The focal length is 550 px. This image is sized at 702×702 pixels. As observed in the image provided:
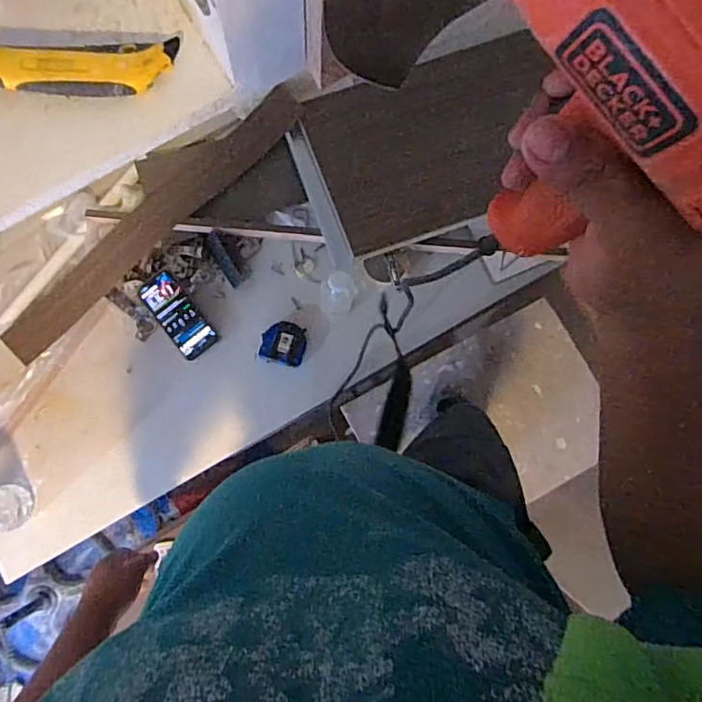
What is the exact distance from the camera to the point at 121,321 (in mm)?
979

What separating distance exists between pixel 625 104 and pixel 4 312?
3.477 ft

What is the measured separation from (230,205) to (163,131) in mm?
616

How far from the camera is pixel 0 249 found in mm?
974

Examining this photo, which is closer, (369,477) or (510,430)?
(369,477)

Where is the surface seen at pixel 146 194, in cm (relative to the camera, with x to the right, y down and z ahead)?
(-37.7, -28.6, 99.5)

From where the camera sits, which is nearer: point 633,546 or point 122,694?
point 122,694

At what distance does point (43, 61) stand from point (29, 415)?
742mm

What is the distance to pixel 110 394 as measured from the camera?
3.219 feet

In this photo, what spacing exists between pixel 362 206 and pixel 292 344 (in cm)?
28.3

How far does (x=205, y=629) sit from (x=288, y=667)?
5.2cm

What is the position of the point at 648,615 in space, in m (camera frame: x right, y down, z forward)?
(0.183, 0.165, 0.358)

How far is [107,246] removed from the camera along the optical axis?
978mm

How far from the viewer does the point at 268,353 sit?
0.984 metres

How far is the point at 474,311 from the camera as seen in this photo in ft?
3.607

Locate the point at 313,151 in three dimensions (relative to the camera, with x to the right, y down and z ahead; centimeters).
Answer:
(-7.2, -36.7, 102.7)

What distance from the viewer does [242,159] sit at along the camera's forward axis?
1.035m

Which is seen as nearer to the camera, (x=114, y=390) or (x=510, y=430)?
(x=114, y=390)

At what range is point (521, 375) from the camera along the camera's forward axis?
4.574ft

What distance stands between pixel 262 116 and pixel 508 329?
0.772 m

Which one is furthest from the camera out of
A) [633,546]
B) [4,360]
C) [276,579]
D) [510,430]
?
[510,430]

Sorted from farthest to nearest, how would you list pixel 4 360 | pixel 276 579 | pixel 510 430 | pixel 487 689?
pixel 510 430 → pixel 4 360 → pixel 276 579 → pixel 487 689

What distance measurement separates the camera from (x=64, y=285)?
0.977 m
